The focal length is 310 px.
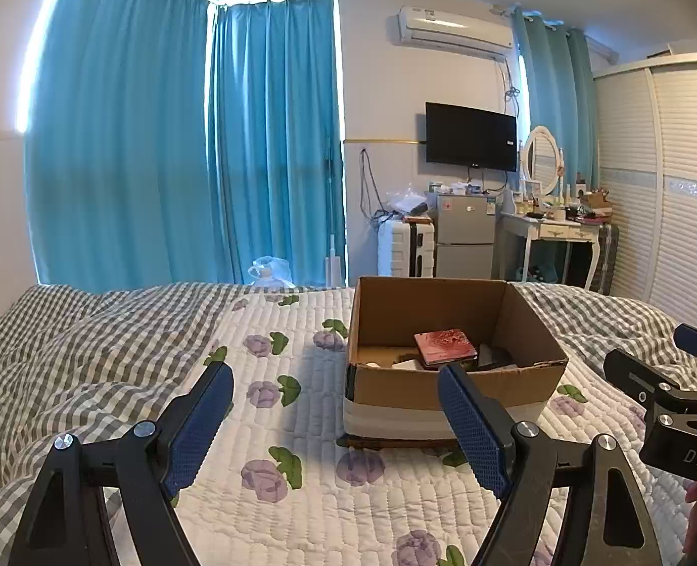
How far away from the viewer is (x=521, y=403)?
251 millimetres

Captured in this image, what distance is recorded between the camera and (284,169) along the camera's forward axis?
81.61 inches

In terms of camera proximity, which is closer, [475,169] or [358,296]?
[358,296]

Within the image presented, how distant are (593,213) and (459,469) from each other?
235.0 centimetres

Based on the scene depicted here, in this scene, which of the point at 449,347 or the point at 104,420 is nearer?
the point at 104,420

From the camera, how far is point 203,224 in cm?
186.1

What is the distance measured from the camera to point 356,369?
0.801 feet

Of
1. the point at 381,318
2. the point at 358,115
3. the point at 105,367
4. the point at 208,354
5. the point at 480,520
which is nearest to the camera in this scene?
the point at 480,520

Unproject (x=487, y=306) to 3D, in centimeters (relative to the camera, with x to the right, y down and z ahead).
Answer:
(20.0, 3.3, 41.5)

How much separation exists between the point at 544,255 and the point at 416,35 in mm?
1917

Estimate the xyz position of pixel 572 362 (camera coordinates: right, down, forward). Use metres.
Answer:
(0.338, 0.118, 0.368)

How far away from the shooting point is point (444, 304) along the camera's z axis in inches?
16.40

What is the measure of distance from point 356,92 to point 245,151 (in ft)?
2.921

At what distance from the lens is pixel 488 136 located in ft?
6.221

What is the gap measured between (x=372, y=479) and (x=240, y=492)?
0.405 feet

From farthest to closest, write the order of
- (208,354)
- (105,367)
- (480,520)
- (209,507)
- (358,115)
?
1. (358,115)
2. (208,354)
3. (105,367)
4. (480,520)
5. (209,507)

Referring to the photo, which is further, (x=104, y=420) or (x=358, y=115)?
(x=358, y=115)

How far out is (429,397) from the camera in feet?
0.811

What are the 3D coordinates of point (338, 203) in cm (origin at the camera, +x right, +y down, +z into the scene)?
(-6.6, -56.1, 216.3)

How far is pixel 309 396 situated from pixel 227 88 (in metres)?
2.298

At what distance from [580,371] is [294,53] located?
7.921 ft

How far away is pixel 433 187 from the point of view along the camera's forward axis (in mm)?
1929

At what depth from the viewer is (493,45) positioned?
162.5 centimetres
